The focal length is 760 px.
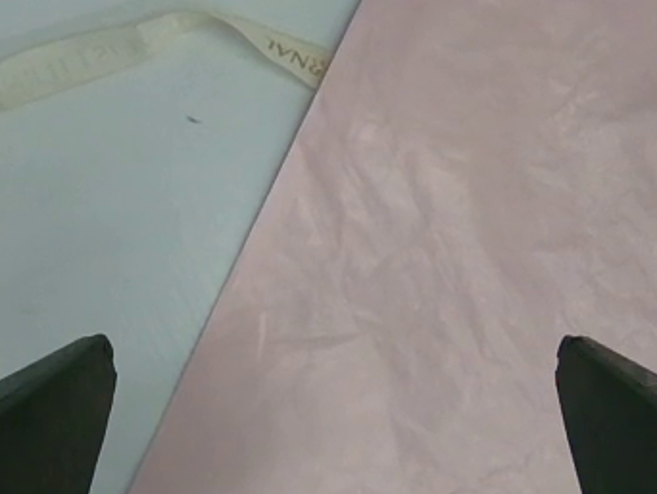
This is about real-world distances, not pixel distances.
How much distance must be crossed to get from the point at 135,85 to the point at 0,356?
15.4 centimetres

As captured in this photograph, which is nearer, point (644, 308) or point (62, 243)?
point (62, 243)

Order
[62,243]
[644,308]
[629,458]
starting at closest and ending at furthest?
[629,458], [62,243], [644,308]

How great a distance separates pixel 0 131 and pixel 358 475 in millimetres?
257

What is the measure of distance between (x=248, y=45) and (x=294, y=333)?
155 millimetres

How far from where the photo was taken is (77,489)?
13.0 cm

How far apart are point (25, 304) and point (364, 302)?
0.572ft

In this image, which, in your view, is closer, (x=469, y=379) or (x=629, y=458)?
(x=629, y=458)

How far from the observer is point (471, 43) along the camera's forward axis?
0.419 metres

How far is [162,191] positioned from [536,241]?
20.6 cm

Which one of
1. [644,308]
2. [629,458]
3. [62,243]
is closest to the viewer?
[629,458]

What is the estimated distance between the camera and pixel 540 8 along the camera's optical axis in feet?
1.394

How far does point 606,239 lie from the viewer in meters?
0.426

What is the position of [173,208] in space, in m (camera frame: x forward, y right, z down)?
(0.396, -0.081, -0.020)

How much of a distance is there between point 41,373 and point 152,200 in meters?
0.282

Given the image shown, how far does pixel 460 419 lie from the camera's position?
0.410 meters

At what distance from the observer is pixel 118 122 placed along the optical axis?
1.291 ft

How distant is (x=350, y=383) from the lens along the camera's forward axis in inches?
15.87

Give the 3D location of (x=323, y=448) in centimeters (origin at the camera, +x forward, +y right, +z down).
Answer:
(39.9, -0.2, 10.7)

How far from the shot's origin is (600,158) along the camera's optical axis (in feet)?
1.402

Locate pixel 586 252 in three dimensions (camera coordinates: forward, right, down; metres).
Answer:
(0.424, 0.147, 0.003)

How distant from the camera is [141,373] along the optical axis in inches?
15.37

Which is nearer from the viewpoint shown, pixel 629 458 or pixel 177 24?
pixel 629 458
